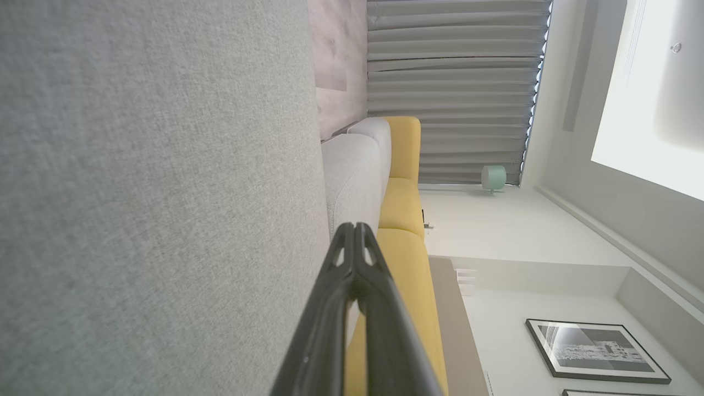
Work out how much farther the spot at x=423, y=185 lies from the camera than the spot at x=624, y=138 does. Roughly 1.37 m.
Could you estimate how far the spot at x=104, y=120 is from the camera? I'd say 0.10 m.
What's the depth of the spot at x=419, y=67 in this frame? Roughly 3.18 m.
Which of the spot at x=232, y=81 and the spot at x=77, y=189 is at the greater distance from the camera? The more distant is the spot at x=232, y=81.
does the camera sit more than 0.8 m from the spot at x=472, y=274 yep
